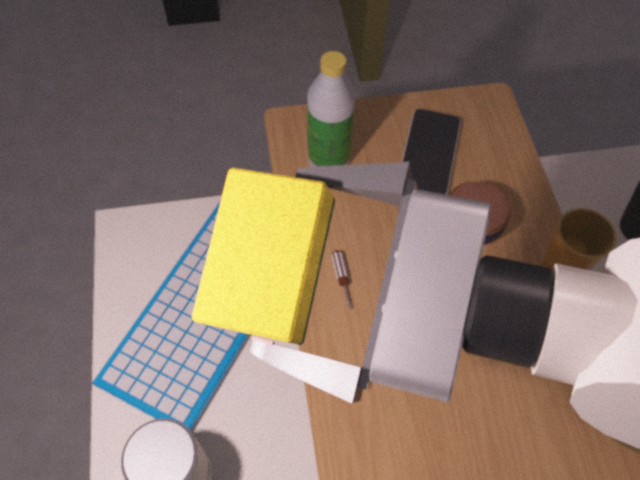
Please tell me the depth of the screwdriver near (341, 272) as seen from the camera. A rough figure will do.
0.83 meters.

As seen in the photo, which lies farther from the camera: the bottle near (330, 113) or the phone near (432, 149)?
The phone.

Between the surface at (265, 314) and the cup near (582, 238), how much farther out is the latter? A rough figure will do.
0.41 meters.

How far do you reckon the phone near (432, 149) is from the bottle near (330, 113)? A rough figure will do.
0.20 meters.

